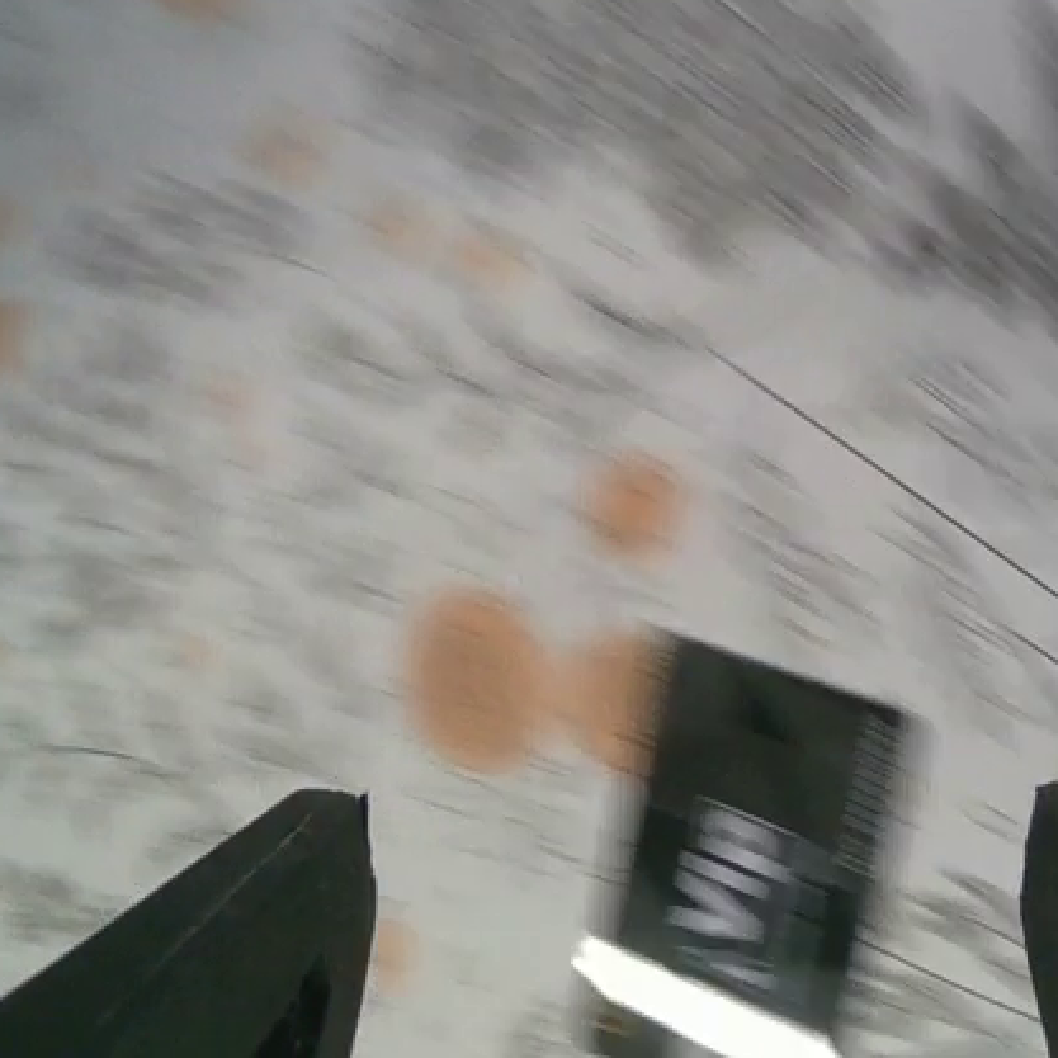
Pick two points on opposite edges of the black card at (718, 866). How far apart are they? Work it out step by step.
Actual size ≈ 4.7 cm
Endpoints: (635, 844), (865, 907)
Apparent size = √((865 − 635)² + (907 − 844)²) = 238 px
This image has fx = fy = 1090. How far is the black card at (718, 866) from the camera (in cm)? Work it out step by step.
Depth = focal length × actual size ÷ apparent size = 1090 × 4.7 ÷ 238 = 21.5 cm
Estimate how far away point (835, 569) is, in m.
0.196
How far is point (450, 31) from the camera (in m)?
0.250
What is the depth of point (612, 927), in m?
0.216
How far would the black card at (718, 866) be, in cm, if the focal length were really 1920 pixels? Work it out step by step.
Depth = focal length × actual size ÷ apparent size = 1920 × 4.7 ÷ 238 = 37.9 cm
